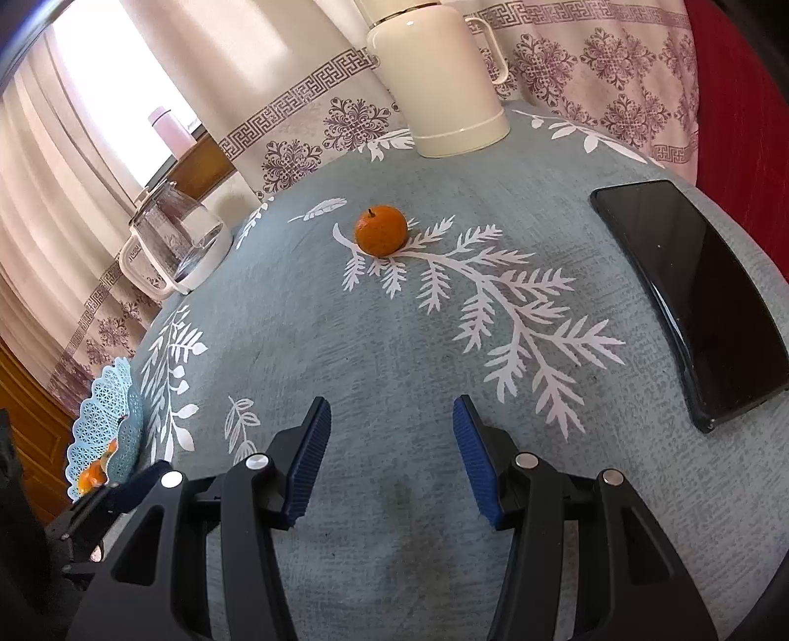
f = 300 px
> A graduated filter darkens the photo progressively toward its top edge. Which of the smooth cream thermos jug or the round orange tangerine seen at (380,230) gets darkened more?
the smooth cream thermos jug
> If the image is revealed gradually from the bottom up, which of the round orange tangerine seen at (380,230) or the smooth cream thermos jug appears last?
the smooth cream thermos jug
